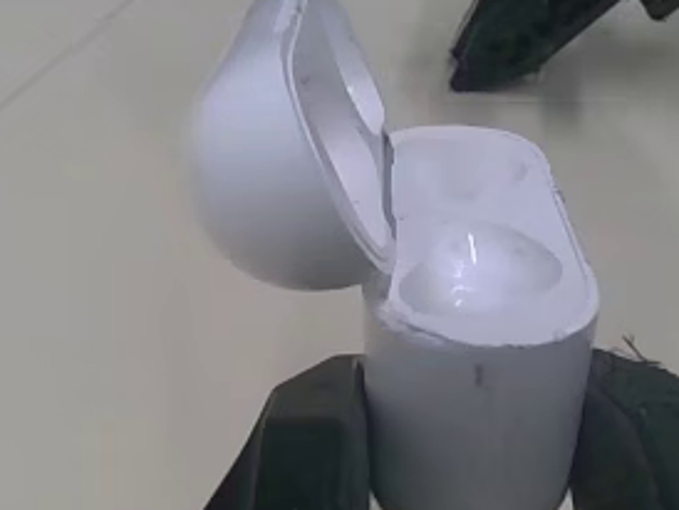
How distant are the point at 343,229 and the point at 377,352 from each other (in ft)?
0.036

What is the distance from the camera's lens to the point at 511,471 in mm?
83

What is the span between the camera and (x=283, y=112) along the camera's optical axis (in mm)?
78

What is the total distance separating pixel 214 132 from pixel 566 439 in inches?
1.57

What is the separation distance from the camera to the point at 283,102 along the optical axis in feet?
0.258

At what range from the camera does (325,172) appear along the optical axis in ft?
0.262

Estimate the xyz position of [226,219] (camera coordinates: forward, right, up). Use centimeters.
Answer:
(8.3, -0.9, 0.3)

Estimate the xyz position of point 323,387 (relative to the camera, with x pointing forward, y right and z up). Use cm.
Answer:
(8.4, -0.1, -1.1)

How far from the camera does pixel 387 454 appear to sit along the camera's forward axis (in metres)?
0.086

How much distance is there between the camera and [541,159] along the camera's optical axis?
101 millimetres

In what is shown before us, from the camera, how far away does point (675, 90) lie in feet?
1.163

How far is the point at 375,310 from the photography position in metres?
0.082

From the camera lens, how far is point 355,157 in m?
0.089

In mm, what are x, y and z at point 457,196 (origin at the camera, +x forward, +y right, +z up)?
(92, 11, 5)
